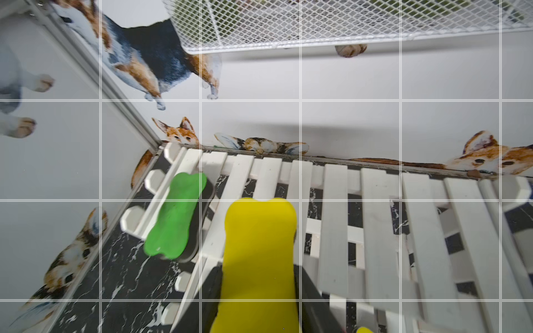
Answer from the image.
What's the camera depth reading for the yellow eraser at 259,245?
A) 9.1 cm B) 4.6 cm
A)
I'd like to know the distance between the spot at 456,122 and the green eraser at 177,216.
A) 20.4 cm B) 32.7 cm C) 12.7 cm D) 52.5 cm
D)
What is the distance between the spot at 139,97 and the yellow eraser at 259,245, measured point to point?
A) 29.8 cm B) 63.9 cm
B)
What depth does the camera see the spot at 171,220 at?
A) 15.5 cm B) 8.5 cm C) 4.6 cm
A)
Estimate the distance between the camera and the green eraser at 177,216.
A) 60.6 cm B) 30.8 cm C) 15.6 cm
C)
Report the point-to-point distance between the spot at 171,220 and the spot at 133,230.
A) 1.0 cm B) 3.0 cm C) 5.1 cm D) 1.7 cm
C)
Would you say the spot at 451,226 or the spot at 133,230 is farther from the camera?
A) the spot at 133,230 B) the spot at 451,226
A)
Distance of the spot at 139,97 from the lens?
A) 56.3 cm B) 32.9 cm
A)
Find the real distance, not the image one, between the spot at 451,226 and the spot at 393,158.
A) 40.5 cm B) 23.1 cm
A)
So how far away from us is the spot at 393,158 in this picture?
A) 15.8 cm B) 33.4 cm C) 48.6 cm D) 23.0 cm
C)
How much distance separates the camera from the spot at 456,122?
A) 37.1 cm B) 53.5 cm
A)
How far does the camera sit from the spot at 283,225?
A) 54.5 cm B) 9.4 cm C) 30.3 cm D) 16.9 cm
B)
